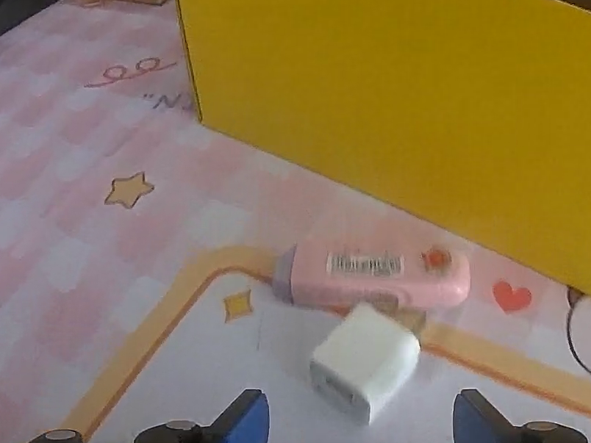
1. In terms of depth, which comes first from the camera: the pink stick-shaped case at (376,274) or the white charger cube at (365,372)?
white charger cube
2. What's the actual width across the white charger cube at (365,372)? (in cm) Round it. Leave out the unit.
3
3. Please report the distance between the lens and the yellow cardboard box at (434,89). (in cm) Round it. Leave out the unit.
19
